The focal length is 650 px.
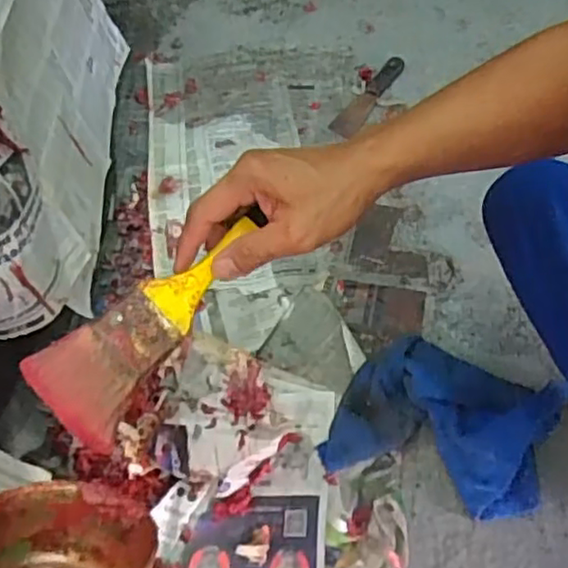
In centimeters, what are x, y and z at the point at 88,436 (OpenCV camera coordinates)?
(-11.4, 8.6, 43.3)

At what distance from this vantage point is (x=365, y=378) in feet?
2.690

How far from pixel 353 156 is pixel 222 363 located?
0.449 meters

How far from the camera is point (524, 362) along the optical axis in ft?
2.811

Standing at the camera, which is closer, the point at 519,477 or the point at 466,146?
the point at 466,146

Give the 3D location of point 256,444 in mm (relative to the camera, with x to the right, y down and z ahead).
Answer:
(-25, 174, 792)

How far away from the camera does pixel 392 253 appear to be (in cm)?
96.8

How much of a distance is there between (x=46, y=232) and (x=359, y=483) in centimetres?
48.0

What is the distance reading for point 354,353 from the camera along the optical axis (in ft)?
2.920

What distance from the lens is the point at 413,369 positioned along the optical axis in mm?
806

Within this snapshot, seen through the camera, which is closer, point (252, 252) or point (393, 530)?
point (252, 252)

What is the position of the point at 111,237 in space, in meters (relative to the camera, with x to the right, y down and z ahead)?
(-0.264, -0.082, 1.061)

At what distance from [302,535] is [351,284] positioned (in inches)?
12.61

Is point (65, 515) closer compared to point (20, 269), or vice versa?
point (65, 515)

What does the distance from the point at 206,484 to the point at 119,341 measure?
456 millimetres

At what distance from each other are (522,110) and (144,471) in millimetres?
648

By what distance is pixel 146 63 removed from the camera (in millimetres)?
1256

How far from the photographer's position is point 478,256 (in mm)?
943

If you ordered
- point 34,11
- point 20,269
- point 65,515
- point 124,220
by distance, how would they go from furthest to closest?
1. point 124,220
2. point 34,11
3. point 20,269
4. point 65,515

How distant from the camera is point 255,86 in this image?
1.181 m

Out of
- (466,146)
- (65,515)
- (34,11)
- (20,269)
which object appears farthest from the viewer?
(34,11)

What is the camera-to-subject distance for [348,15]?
1.259 metres

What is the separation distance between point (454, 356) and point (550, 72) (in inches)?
21.19
